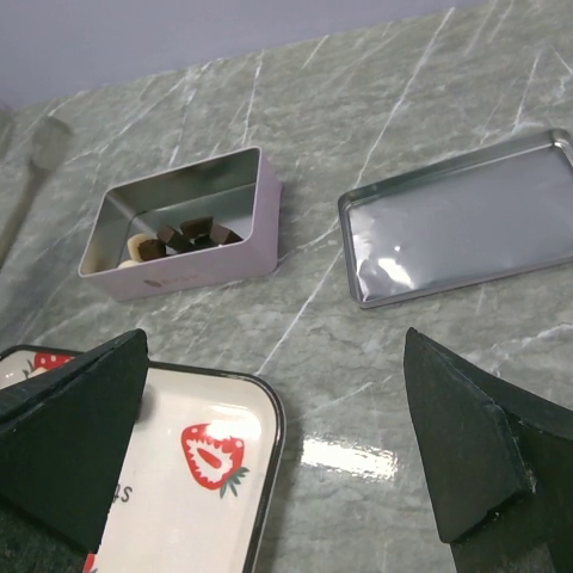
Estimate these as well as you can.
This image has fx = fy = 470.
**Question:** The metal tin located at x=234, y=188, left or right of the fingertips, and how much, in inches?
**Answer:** left 2.2 in

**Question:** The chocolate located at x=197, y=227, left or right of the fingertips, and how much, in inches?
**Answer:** left 3.4 in

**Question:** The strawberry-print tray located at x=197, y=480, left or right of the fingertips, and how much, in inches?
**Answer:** left 2.5 in

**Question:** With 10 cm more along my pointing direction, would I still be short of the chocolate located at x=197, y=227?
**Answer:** yes

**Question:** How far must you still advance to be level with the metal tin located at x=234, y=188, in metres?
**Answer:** about 0.311 m

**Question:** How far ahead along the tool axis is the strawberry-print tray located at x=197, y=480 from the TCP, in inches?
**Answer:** about 1.1 in

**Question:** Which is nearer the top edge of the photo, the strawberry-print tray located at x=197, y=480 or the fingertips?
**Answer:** the fingertips

